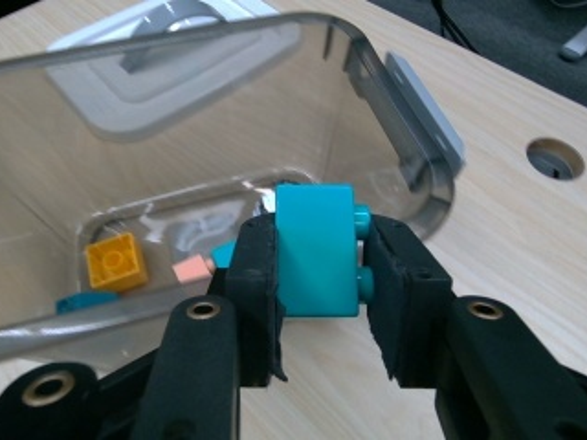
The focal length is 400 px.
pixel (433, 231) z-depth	16.7 cm.
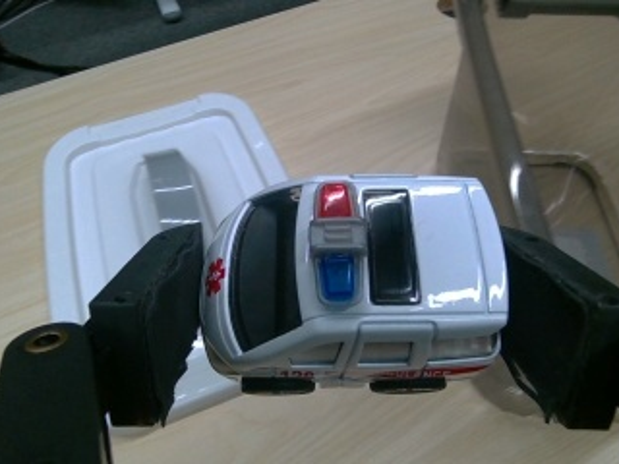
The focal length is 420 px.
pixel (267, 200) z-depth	9.0 cm.
